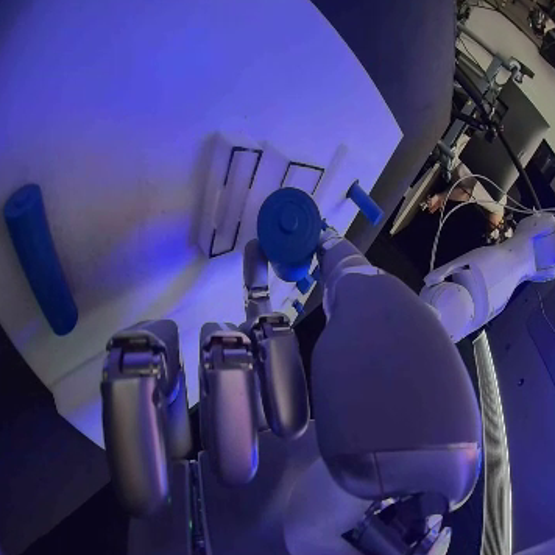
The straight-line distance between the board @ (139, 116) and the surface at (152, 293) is 8 cm.
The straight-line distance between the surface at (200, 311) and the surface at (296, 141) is 13 cm.
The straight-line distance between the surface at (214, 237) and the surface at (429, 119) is 45 cm.
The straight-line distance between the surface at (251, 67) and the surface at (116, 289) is 11 cm.
